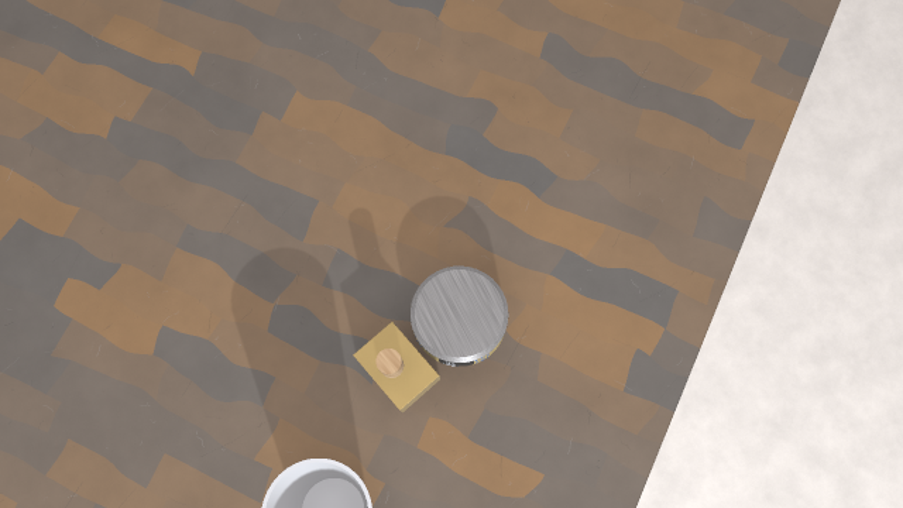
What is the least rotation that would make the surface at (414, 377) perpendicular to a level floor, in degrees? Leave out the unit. 90
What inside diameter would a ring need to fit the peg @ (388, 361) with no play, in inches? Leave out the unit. 0.8
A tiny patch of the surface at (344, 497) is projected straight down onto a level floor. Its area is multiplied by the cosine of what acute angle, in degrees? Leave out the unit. 0
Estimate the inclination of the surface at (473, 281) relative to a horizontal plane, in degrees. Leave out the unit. 1
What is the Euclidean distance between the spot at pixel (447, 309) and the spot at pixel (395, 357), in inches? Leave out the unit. 2.7
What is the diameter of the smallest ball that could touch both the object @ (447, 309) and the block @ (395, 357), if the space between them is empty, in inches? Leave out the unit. 0.2
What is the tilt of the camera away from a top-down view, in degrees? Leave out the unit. 15
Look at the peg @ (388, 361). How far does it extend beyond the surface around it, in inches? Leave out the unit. 1.2
